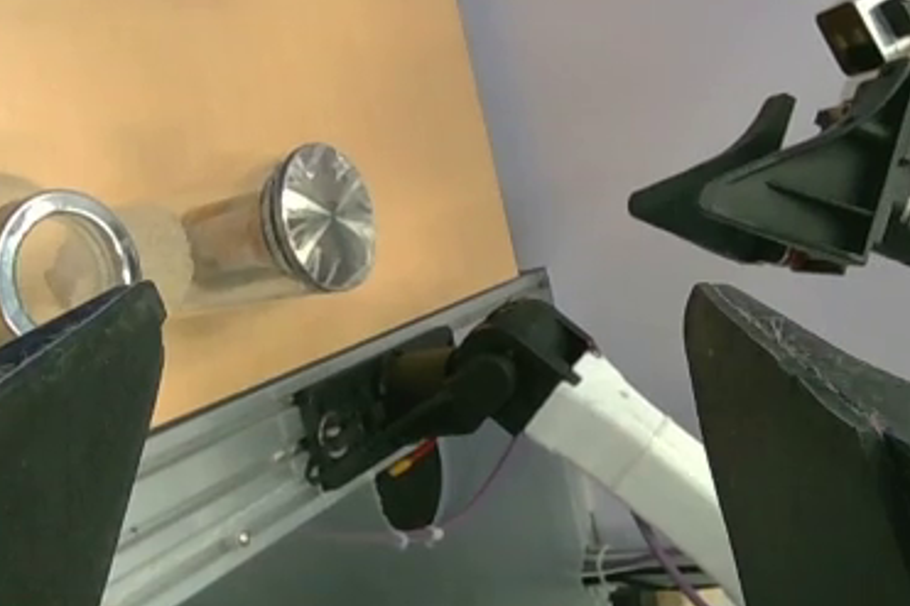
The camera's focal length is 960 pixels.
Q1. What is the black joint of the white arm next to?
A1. It's next to the metal rail along the edge of the table.

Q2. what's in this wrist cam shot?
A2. Dark gripper fingers frame a wood-look tabletop holding clear containers with shiny metal parts, with a black and white arm-like mount at the table's metal edge and another black gripper at upper right.

Q3. Determine the left-right offset of the point near [320, 214] from the fingertips.
A3. 5.6 cm to the left

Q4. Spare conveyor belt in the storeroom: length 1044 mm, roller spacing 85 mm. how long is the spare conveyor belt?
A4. The spare conveyor belt is 1044 mm long.

